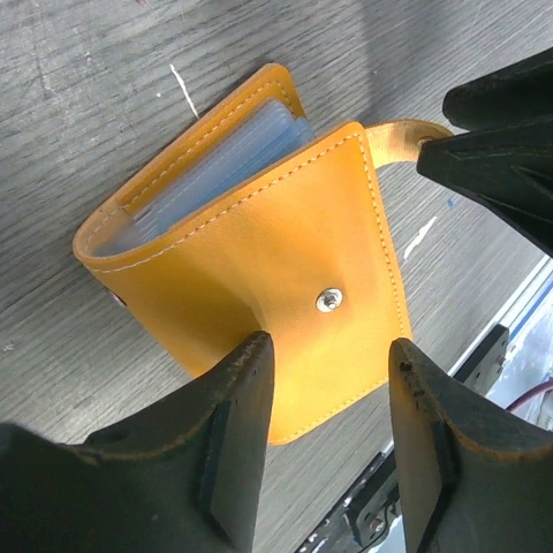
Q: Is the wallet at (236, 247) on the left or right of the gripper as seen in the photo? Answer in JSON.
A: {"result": "left"}
